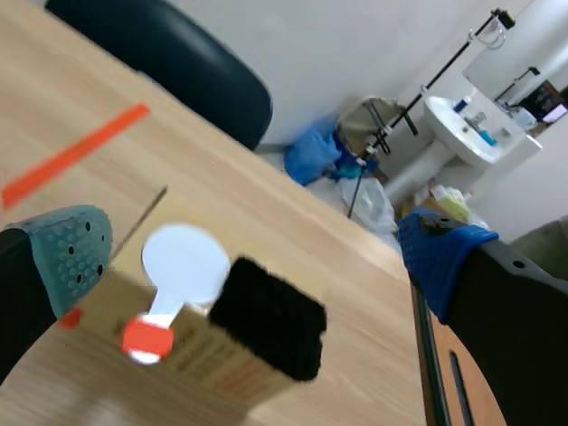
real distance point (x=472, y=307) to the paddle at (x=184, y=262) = 0.22 m
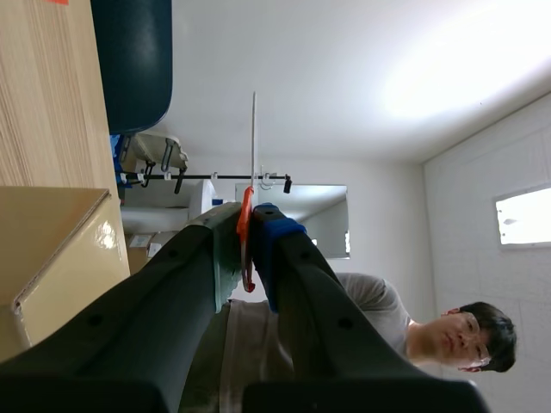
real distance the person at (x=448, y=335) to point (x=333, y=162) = 1.99 m
